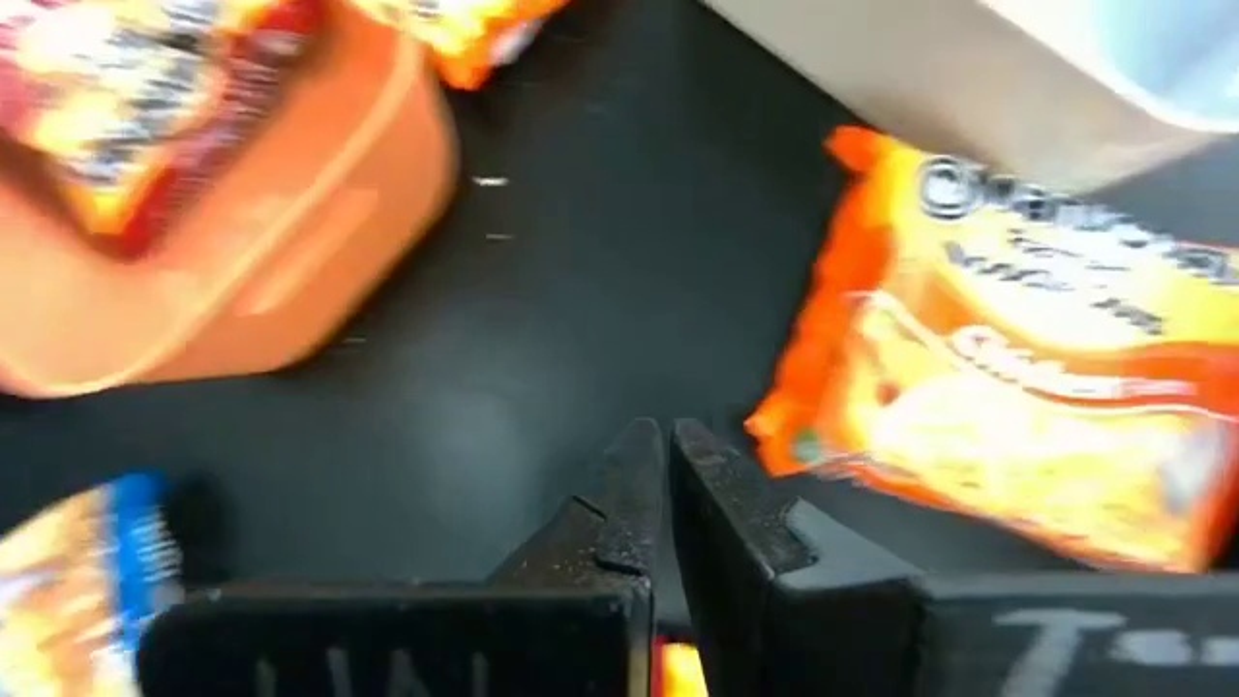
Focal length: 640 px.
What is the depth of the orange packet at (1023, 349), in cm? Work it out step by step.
Actual size ≈ 10.0 cm
Edges: (975, 516), (1068, 194)
Size in the image = √((1068 − 975)² + (516 − 194)²) = 335 px
Distance from the camera = focal length × actual size ÷ size in the image = 640 × 10.0 ÷ 335 = 19.1 cm
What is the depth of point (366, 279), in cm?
21.9
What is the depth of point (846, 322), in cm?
19.3
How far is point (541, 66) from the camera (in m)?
0.247
